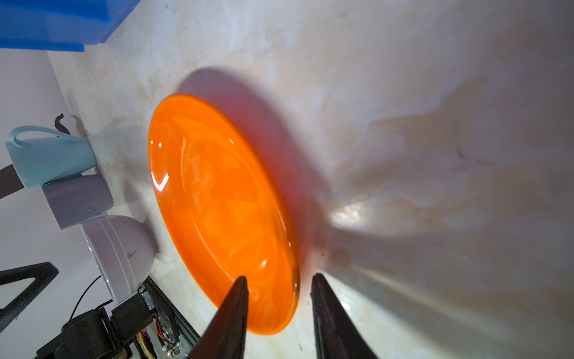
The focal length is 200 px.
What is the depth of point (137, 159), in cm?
24.7
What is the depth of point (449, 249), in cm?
6.5
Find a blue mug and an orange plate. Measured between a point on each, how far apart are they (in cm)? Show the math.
Blue mug: pixel (48, 159), depth ≈ 36.8 cm
Orange plate: pixel (222, 206), depth ≈ 13.7 cm
Difference in the image plane ≈ 38.6 cm
Depth difference = 36.8 − 13.7 = 23.1 cm
Straight-line distance = √(difference in the image plane² + depth difference²) = √(38.6² + 23.1²) = 45.0 cm
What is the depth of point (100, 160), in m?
0.403
